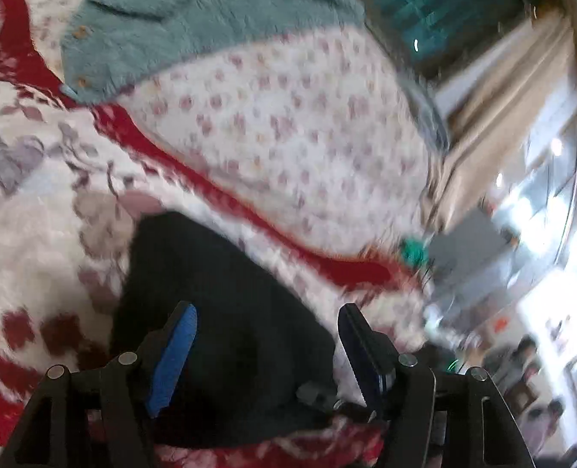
Q: Give me the direct distance from the rose-print quilt seen at (292, 135) to the teal fleece garment seen at (194, 36).
A. 31.2 cm
B. 63.5 cm
C. 129.3 cm
A: A.
Q: Determine whether the teal fleece garment seen at (194, 36) is positioned farther from the camera than the rose-print quilt seen at (292, 135).
A. No
B. Yes
A: A.
Q: The pants seen at (219, 307) from the point at (157, 321), distance?
A. 7.8 cm
B. 11.7 cm
C. 3.5 cm
D. 5.2 cm
A: D.
